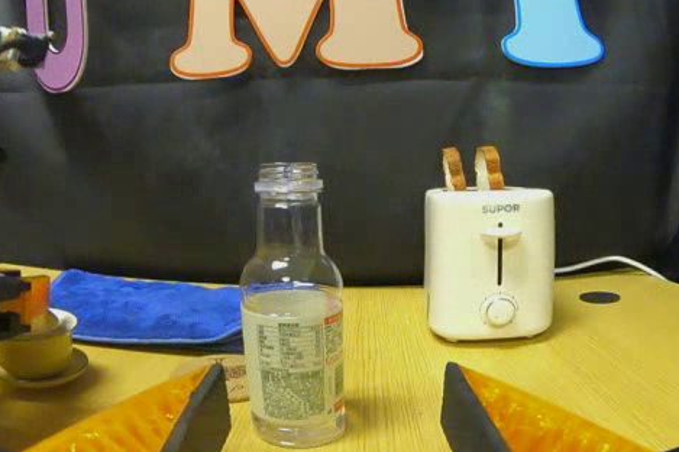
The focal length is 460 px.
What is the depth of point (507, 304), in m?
0.411
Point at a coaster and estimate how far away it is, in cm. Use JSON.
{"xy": [70, 374], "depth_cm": 28.9}
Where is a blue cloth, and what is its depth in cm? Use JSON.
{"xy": [133, 312], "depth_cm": 44.8}
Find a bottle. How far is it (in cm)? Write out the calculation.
Pixel: (288, 275)
Edges: (241, 306), (342, 303)
Apparent size = √((342 - 241)² + (306 - 303)²) = 101 px
True size ≈ 6.0 cm
Distance = focal length · true size / apparent size = 460 · 6.0 / 101 = 27.3 cm
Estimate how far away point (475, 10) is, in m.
0.632
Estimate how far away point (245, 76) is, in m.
0.643
